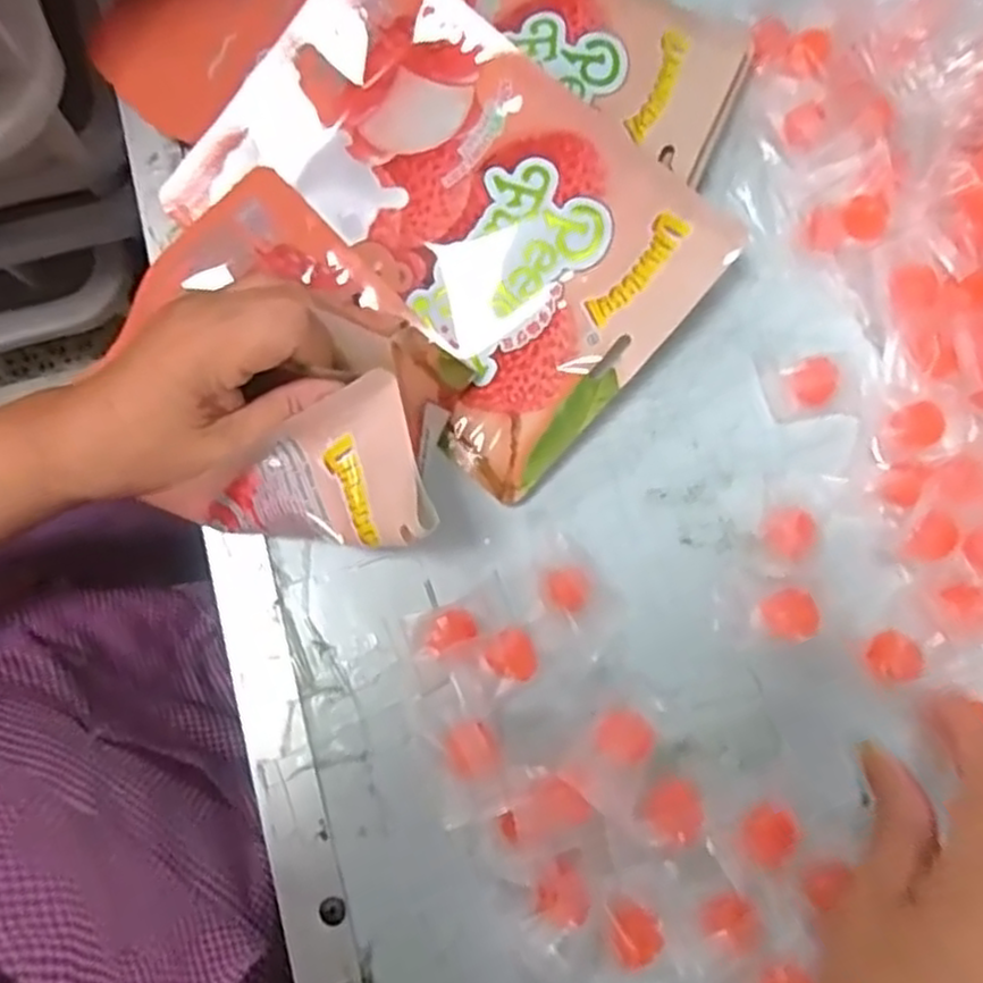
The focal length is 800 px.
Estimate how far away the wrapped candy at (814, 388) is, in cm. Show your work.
Endpoints: (763, 392), (856, 380)
Physical size ≈ 4.1 cm
Apparent size = √((856 - 763)² + (392 - 380)²) = 94 px
Distance from the camera = focal length · physical size / apparent size = 800 · 4.1 / 94 = 34.9 cm
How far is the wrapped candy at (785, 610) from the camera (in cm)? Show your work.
Endpoints: (756, 614), (819, 614)
Physical size ≈ 2.6 cm
Apparent size = 819 - 756 = 63 px
Distance from the camera = focal length · physical size / apparent size = 800 · 2.6 / 63 = 33.0 cm
